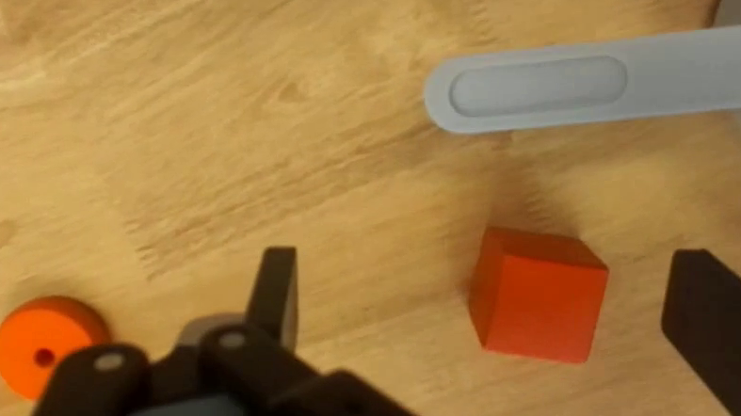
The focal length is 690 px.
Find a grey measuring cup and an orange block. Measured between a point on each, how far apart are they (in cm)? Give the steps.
Grey measuring cup: at (727, 67), depth ≈ 15.8 cm
Orange block: at (539, 285), depth ≈ 20.5 cm
Difference across the image ≈ 6.4 cm
Depth difference = 20.5 - 15.8 = 4.7 cm
Distance = sqrt(difference across the image^2 + depth difference^2) = sqrt(6.4^2 + 4.7^2) = 7.9 cm
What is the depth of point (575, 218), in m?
0.23
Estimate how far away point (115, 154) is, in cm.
22.5
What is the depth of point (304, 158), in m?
0.23
